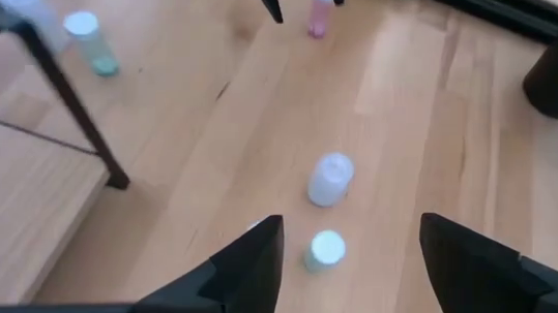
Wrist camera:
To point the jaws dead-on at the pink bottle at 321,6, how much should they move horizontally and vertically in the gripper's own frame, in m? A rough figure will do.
left by 0.01 m and up by 0.11 m
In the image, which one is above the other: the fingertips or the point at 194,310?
the fingertips
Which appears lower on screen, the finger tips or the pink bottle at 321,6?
the finger tips
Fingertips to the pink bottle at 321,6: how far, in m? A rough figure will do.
approx. 0.36 m
